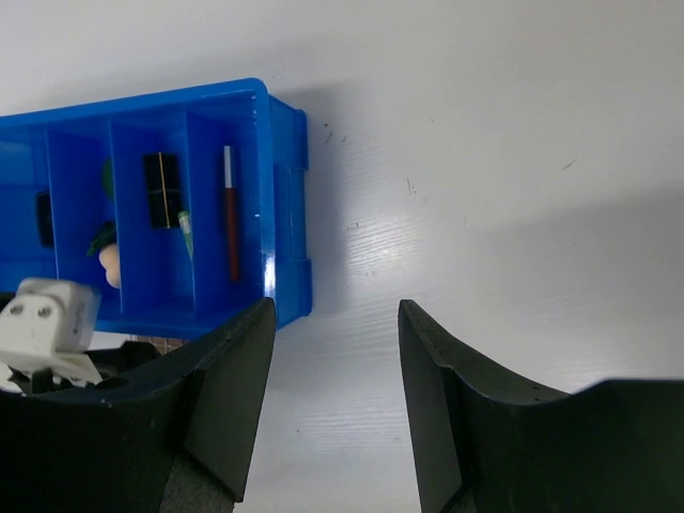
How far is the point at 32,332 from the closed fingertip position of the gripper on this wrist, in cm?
20.3

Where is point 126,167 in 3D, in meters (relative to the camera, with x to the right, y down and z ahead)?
(-0.211, -0.081, 0.391)

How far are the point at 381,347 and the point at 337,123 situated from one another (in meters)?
0.20

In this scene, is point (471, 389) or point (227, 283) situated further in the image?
point (227, 283)

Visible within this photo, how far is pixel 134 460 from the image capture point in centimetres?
5.8

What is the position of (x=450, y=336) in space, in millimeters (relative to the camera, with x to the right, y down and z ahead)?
(25, 21, 106)

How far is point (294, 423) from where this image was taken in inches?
16.19

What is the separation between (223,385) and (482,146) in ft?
0.97

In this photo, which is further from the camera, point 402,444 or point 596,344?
point 402,444

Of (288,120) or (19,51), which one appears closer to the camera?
(288,120)

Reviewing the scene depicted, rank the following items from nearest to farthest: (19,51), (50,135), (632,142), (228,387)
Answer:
1. (228,387)
2. (632,142)
3. (50,135)
4. (19,51)

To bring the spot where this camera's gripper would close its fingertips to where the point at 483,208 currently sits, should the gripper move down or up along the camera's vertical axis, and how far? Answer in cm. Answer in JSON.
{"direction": "up", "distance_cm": 5.5}

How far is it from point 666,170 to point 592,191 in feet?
0.16

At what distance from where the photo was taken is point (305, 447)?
16.13 inches

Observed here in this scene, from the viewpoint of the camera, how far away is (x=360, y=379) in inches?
15.13

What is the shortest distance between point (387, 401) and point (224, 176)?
0.837ft

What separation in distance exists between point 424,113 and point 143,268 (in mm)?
304

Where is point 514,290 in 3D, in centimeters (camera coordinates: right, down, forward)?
(13.1, 2.9, 33.5)

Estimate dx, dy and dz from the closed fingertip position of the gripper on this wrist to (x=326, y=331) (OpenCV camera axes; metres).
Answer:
(-0.017, 0.054, 0.241)

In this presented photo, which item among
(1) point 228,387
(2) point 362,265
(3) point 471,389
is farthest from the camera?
(2) point 362,265

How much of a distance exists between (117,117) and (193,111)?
0.07m

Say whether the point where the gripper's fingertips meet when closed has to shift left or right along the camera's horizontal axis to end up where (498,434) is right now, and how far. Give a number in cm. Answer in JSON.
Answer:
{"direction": "right", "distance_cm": 2.3}

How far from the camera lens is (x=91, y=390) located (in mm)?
69

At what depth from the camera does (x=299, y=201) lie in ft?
1.22

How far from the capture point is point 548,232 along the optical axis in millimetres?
323

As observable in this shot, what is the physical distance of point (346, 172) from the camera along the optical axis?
37.0cm

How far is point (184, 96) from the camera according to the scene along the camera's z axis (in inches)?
12.57
